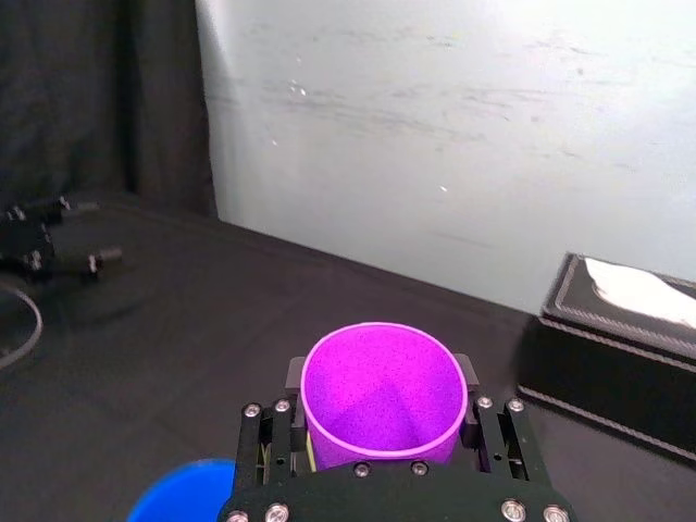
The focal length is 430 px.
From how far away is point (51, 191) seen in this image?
2.549ft

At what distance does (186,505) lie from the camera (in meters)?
0.223

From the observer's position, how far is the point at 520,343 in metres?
0.448

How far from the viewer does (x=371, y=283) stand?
54.6 cm

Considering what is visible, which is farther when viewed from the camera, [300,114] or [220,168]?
[220,168]

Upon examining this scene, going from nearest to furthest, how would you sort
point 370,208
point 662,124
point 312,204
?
1. point 662,124
2. point 370,208
3. point 312,204

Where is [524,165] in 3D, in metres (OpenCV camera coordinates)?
(0.274, -0.162, 0.678)

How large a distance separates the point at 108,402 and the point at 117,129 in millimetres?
640

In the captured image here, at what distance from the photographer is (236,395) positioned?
0.372 meters

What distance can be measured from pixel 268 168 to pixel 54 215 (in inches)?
23.20

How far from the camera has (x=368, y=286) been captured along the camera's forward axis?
541 millimetres

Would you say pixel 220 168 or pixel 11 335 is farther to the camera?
pixel 220 168

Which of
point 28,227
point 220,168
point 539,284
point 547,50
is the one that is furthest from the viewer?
point 220,168

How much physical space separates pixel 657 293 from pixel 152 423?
414 mm

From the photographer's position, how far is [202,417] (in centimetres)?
34.9

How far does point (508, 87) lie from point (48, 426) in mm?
697

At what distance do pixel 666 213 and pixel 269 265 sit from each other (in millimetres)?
562

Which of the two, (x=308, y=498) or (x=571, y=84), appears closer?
(x=308, y=498)

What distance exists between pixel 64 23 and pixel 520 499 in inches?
35.82

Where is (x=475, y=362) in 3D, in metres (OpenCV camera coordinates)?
(0.121, 0.093, 0.419)

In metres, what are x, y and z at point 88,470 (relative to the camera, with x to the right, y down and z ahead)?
(-0.188, 0.145, 0.303)

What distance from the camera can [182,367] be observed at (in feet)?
1.316

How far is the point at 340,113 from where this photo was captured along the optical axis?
2.691 ft
